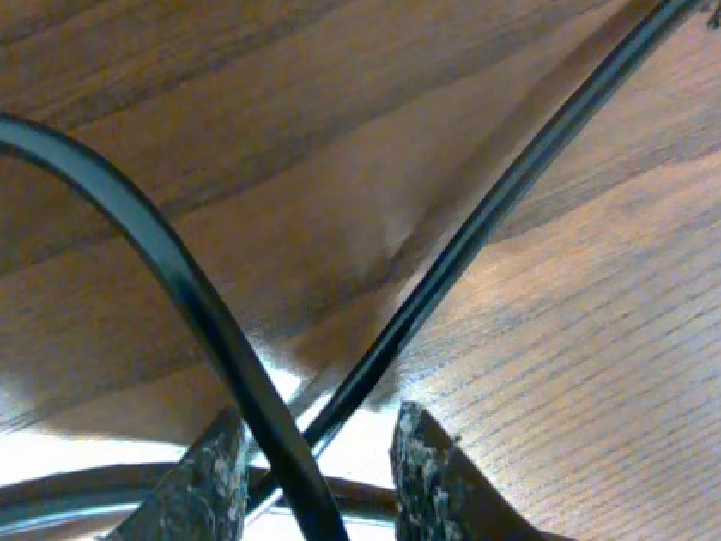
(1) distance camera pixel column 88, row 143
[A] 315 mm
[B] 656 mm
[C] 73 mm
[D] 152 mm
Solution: [C]
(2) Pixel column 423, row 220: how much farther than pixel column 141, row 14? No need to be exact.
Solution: 24 mm.
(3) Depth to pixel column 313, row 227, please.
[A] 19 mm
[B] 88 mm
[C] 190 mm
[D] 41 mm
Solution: [B]
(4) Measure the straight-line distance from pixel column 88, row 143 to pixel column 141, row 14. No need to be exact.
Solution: 19 mm.
